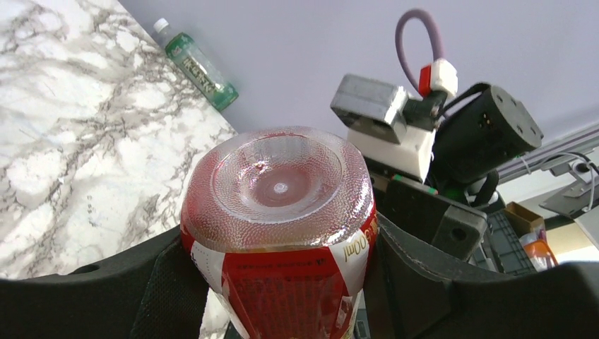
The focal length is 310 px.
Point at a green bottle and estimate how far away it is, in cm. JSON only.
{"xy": [198, 68], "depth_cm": 65.7}
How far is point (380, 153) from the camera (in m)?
0.21
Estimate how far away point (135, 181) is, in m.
0.46
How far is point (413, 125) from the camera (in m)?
0.19
